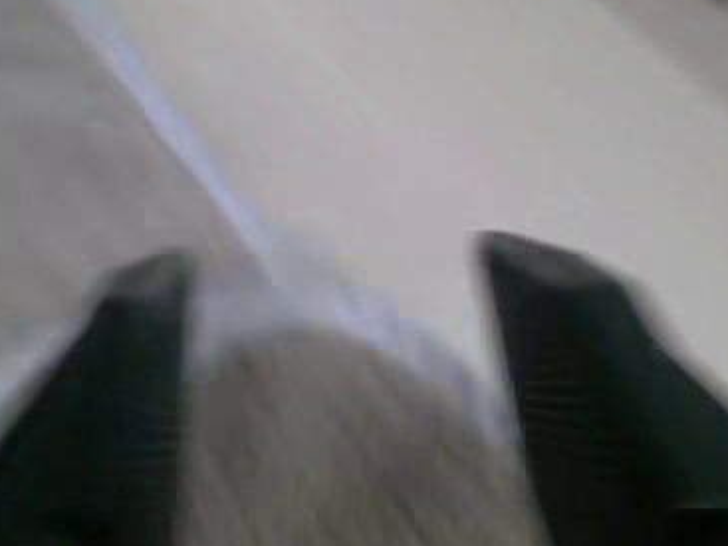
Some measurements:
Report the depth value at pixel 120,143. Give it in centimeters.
19cm

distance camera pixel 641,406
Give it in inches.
3in

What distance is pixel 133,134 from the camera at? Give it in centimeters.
19cm

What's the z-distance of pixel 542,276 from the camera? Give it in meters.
0.09m

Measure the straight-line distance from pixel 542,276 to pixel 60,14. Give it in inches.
7in

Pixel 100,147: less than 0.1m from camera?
no

